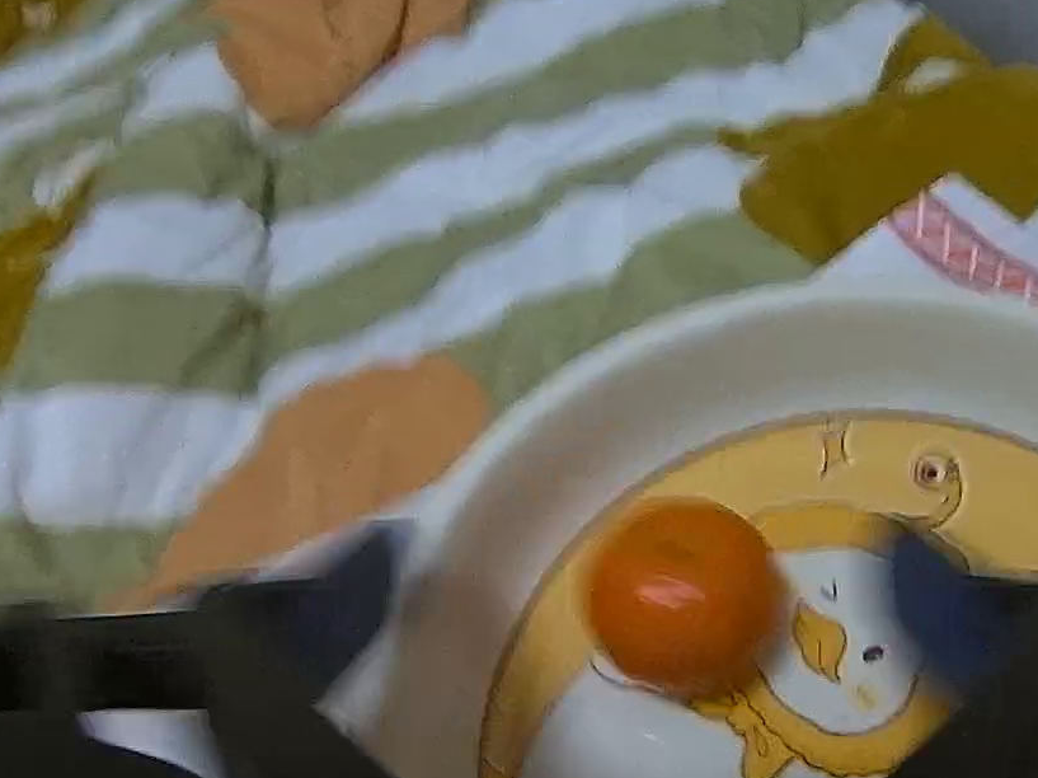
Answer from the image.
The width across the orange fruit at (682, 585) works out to 3.7 cm.
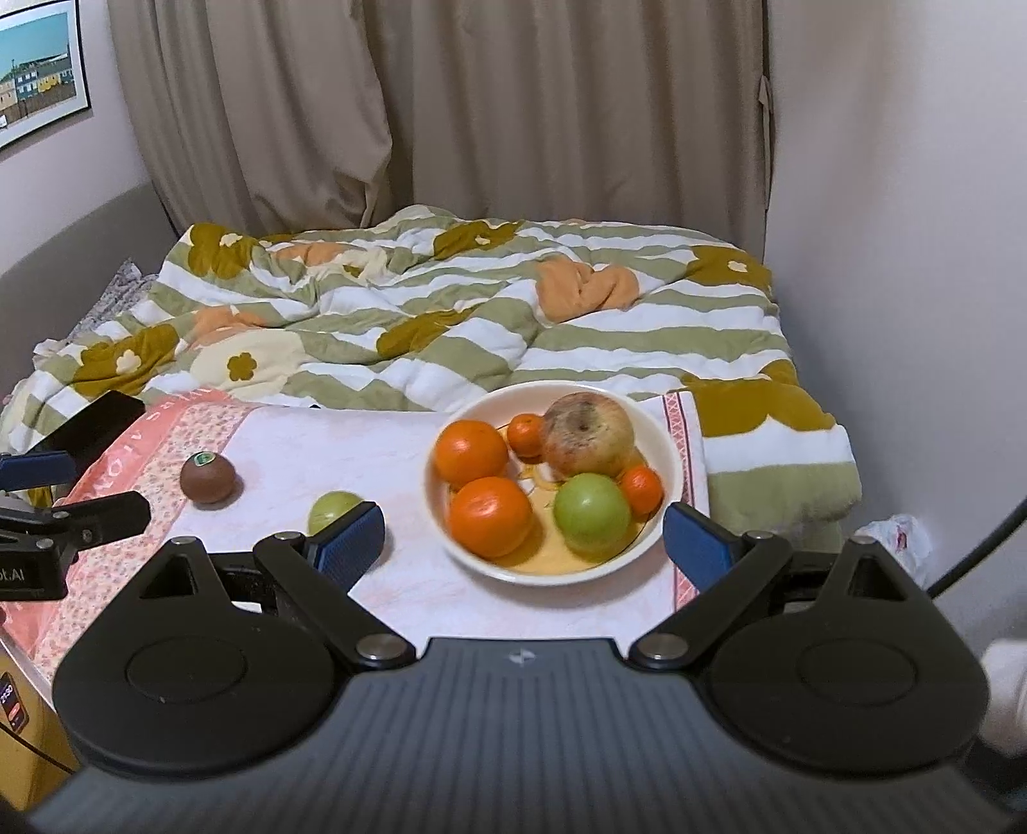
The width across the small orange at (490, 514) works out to 5.6 cm.
